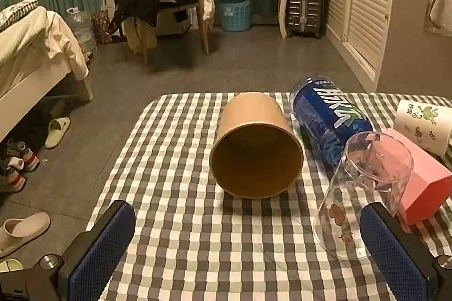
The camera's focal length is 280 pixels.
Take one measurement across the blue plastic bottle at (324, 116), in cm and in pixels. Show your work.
True size ≈ 6.3 cm
Opposite edges: (308, 132), (347, 96)
Apparent size = √((347 − 308)² + (132 − 96)²) = 53 px
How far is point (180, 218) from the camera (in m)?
0.254
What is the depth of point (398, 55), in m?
1.206
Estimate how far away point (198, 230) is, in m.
0.243
